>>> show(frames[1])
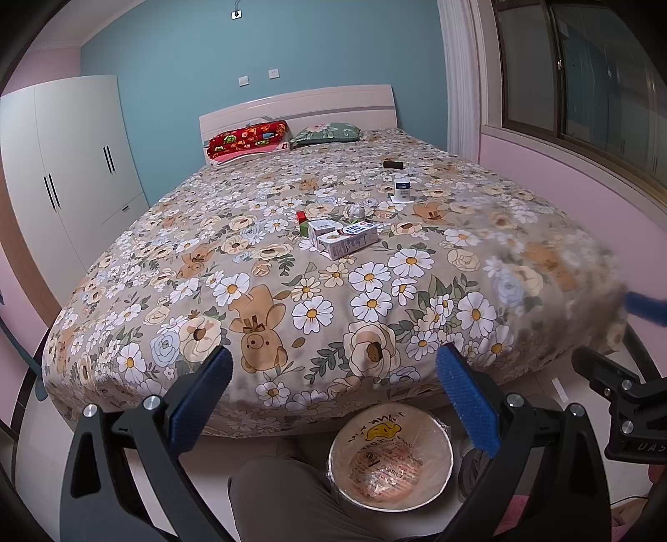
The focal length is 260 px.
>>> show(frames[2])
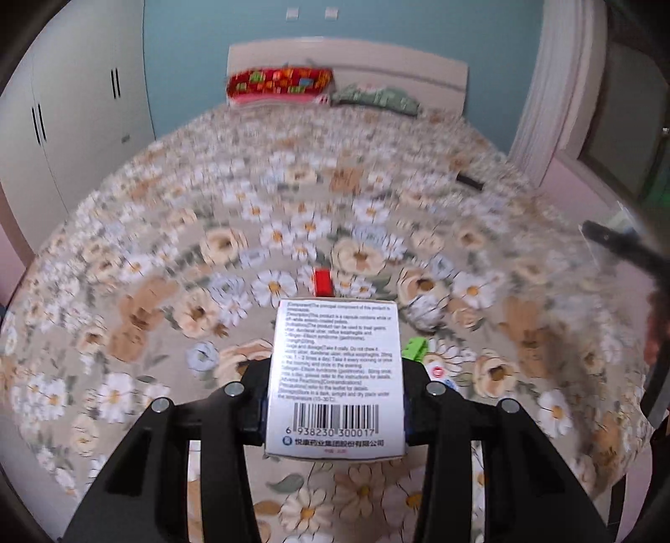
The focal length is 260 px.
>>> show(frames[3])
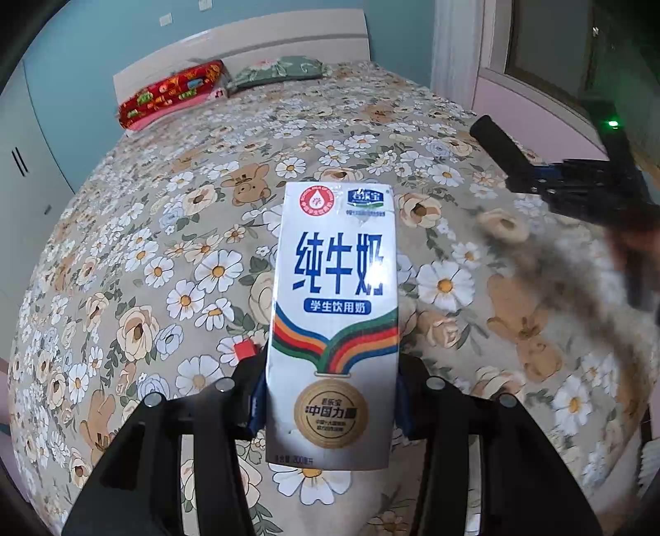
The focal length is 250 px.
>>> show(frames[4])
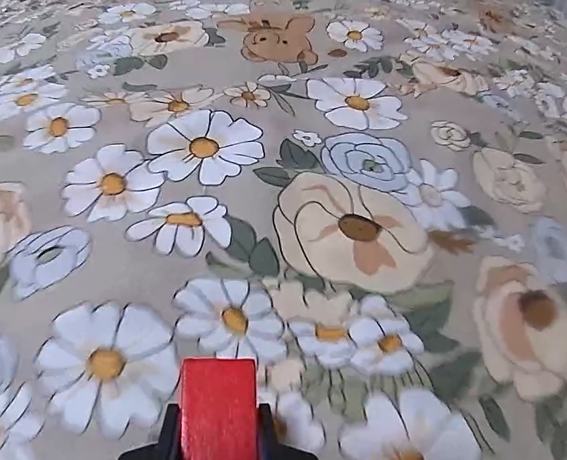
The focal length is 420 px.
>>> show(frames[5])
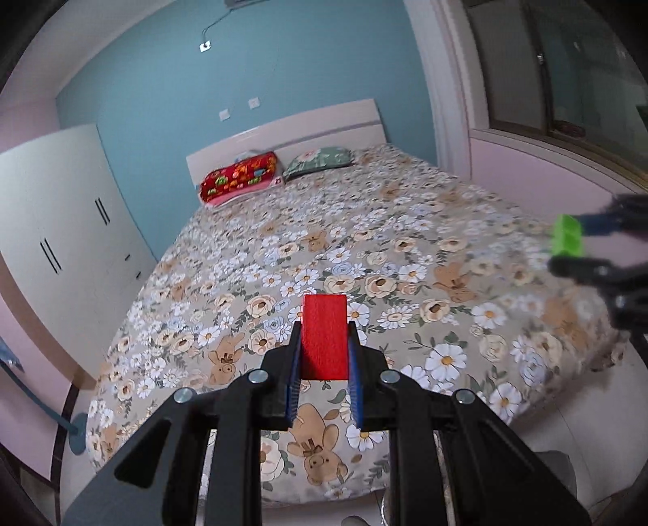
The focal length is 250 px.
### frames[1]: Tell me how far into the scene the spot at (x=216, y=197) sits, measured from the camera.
Approx. 104.0 centimeters.

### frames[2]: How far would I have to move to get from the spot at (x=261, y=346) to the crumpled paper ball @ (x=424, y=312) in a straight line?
Approx. 20.8 centimeters.

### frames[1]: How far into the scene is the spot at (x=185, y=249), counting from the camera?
Approx. 63.9 centimeters.

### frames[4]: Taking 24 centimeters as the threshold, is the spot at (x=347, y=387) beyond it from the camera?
Nope.

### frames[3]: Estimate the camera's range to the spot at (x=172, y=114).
Approx. 93.1 centimeters.

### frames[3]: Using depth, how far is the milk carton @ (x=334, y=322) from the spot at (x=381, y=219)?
Approx. 4.4 centimeters.

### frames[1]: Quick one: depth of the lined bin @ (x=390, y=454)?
Approx. 60.8 centimeters.

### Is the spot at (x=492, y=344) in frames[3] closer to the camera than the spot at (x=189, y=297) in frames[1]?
Yep.

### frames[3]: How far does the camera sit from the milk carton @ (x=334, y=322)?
Approx. 9.0 centimeters.

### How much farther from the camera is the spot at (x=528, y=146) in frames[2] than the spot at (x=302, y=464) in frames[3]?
126.3 centimeters.

